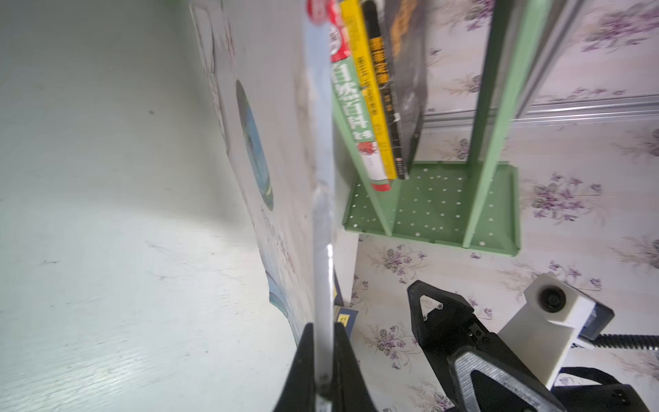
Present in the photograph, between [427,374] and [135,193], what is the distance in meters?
0.799

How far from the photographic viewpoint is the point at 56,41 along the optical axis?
0.495 ft

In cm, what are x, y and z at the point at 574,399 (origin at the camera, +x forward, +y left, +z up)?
(21.9, -23.7, -17.4)

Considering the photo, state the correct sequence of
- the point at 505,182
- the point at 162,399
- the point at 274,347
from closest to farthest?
the point at 162,399 < the point at 274,347 < the point at 505,182

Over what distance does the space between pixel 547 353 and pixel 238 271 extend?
1.065 feet

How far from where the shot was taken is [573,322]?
0.640ft

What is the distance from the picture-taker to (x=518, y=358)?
0.205 metres

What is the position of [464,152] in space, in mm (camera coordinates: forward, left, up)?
(699, -426, 143)

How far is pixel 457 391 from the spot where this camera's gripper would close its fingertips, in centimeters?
16.2

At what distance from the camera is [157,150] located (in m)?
0.207

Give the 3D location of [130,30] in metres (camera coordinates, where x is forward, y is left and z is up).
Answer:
(0.184, 0.155, 0.129)

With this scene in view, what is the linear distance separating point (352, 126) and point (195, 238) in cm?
20.5

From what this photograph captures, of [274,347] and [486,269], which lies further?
[486,269]

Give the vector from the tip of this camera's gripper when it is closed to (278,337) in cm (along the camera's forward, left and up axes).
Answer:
(29.4, 7.6, -16.0)

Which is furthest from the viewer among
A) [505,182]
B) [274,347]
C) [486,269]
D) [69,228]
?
[486,269]

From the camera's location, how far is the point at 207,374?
0.270 metres

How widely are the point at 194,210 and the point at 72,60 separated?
0.135 meters

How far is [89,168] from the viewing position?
169 millimetres

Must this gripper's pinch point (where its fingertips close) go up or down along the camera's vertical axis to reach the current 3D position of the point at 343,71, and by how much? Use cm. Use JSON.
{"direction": "up", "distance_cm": 16.1}

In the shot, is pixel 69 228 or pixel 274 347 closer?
pixel 69 228

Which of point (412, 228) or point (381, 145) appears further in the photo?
point (412, 228)

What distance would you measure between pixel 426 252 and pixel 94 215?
73.3 centimetres

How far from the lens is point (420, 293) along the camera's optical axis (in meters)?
0.242

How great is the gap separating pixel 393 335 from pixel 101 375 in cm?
70.5

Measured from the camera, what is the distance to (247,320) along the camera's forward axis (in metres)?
0.321

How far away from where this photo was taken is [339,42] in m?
0.184

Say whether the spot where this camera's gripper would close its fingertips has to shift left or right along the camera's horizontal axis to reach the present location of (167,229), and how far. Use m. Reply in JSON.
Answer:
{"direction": "left", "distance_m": 0.149}
